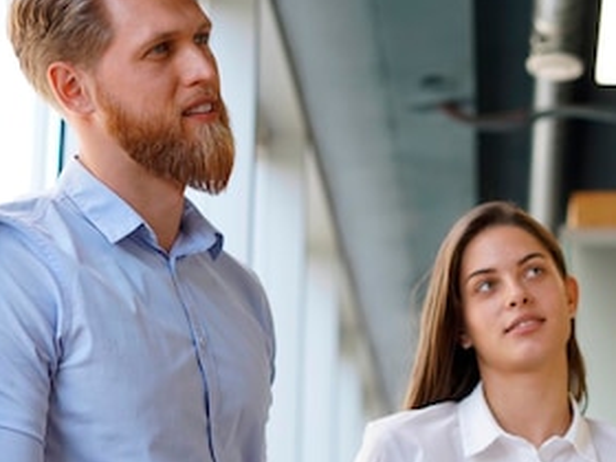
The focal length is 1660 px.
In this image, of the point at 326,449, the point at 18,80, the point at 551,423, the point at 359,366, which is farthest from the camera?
the point at 359,366

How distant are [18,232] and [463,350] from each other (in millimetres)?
1102

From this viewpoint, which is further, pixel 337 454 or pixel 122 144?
pixel 337 454

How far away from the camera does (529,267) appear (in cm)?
296

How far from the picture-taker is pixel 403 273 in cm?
1043

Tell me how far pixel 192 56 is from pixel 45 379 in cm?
53

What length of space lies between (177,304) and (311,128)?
5572 millimetres

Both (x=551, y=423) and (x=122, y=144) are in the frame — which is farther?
(x=551, y=423)

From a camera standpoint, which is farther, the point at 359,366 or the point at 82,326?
the point at 359,366

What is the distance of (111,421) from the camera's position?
203 cm

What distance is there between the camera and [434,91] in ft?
23.5

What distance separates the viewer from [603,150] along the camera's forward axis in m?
9.03

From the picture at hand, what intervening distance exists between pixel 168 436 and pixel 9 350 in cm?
22

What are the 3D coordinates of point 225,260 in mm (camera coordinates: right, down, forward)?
(-119, 43, 2434)

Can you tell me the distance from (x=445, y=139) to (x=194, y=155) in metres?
5.58

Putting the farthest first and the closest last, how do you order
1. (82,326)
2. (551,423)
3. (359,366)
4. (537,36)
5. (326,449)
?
(359,366) → (326,449) → (537,36) → (551,423) → (82,326)

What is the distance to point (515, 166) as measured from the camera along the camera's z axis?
9.08 m

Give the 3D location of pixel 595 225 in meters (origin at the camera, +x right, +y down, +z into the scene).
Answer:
(1.14, -0.02, 6.51)

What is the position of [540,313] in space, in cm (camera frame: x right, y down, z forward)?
(41, 14, 289)

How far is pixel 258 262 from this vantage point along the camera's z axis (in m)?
7.00

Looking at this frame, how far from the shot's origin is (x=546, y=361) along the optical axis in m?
2.86

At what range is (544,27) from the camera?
6.37m

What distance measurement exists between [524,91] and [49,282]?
6.09 meters
